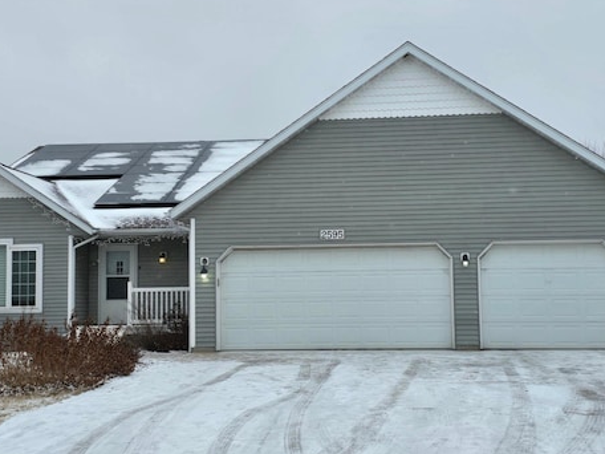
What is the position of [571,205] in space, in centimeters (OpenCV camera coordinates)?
(542, -44, 1361)

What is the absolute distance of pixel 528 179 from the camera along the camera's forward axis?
13.8m

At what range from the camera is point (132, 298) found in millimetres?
15879

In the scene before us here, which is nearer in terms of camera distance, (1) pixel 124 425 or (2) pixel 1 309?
(1) pixel 124 425

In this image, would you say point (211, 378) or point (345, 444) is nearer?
point (345, 444)

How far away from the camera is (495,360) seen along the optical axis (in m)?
11.8

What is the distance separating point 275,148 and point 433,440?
882 centimetres

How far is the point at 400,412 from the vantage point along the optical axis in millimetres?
7613

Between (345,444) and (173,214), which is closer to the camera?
(345,444)

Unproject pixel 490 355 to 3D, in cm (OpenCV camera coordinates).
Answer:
(355, 242, 1269)

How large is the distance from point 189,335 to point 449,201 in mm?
6222

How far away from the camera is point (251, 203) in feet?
46.9

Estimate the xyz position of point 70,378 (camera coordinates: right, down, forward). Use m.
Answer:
(-3.30, 2.17, 9.56)

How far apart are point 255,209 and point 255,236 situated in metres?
0.60

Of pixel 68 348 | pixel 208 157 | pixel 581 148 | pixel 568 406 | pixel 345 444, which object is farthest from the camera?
pixel 208 157

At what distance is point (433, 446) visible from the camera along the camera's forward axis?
247 inches

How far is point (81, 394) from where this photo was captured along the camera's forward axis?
9.08 m

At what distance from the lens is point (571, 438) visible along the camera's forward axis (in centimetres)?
644

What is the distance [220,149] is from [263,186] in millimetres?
7897

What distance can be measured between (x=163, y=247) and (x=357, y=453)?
1203 centimetres

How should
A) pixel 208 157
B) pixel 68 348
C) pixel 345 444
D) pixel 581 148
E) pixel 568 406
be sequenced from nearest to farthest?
pixel 345 444 → pixel 568 406 → pixel 68 348 → pixel 581 148 → pixel 208 157

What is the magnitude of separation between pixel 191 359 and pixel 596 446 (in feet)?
27.5

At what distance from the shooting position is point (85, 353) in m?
10.2
